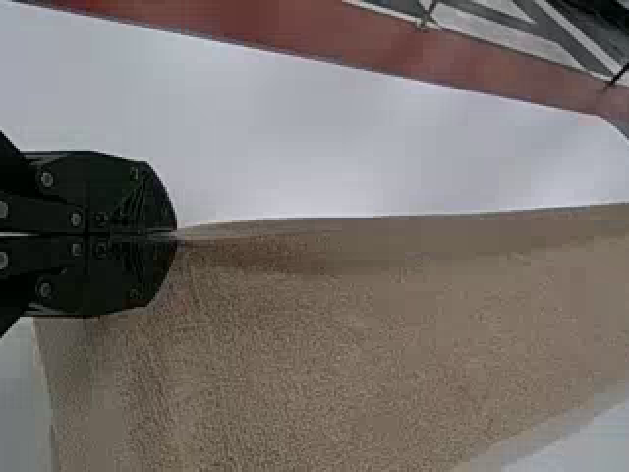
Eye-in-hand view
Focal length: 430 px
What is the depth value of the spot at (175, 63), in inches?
Looks like 14.9 in.
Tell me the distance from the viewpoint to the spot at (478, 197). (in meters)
I'd estimate 0.441 m.
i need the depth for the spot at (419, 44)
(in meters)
About 3.053 m from the camera.
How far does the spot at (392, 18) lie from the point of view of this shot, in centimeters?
Its depth is about 317.3 cm.
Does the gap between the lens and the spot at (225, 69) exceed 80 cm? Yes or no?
No
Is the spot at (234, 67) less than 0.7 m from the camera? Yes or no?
Yes
